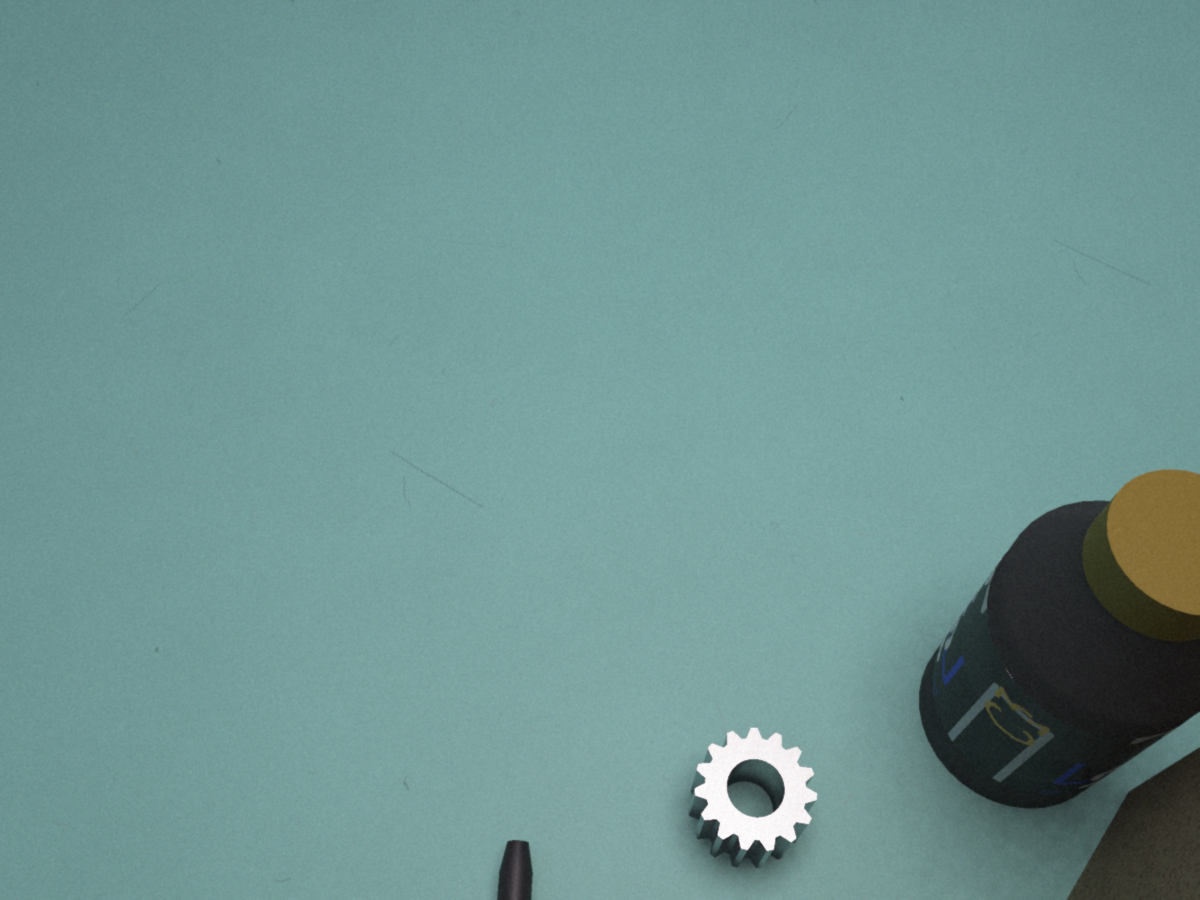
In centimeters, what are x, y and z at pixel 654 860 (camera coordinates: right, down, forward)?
(1.3, 10.1, 29.6)

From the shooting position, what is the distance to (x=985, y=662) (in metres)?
0.264

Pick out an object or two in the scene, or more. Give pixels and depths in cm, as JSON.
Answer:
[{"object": "gear", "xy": [763, 773], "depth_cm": 29.4}]

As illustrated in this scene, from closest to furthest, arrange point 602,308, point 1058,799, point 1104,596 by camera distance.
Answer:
point 1104,596
point 1058,799
point 602,308

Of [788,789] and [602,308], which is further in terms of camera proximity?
[602,308]

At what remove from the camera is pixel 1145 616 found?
0.222m

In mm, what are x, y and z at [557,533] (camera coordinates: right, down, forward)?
(-12, 24, 339)

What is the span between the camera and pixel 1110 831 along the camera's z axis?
295 millimetres

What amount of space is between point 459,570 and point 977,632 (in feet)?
0.460

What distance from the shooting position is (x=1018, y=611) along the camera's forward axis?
0.247 m

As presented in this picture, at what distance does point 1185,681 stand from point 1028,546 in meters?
0.039

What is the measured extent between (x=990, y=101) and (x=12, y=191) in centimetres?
33.7

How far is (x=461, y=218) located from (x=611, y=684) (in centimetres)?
16.6

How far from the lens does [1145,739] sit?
25.0 cm

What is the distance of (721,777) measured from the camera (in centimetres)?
28.4

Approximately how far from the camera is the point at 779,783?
28.9 cm

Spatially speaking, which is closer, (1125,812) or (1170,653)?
(1170,653)

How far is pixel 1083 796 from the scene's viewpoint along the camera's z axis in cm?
30.4
